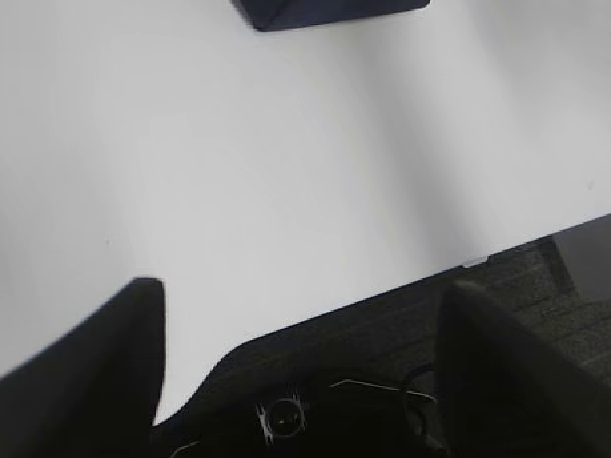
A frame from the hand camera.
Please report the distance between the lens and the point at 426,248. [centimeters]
I'd estimate 44.5 cm.
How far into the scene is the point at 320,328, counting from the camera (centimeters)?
Approximately 114.8 cm.
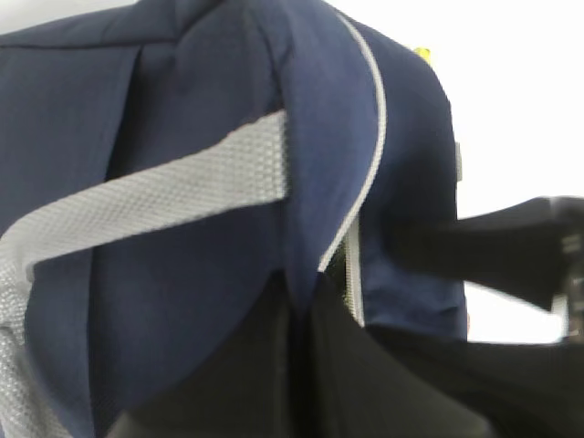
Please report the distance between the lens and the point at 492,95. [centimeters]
I'd estimate 51.5 cm.
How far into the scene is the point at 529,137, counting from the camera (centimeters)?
Approximately 55.8 cm.
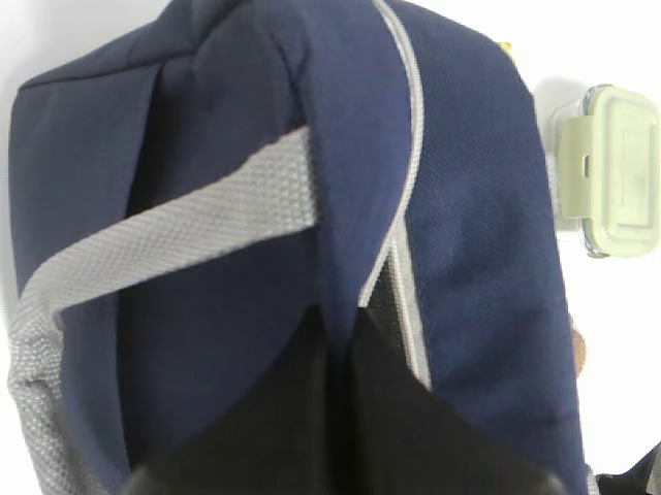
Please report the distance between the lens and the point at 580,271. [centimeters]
I'd estimate 50.2 cm.
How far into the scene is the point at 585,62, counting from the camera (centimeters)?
Approximately 50.4 cm.
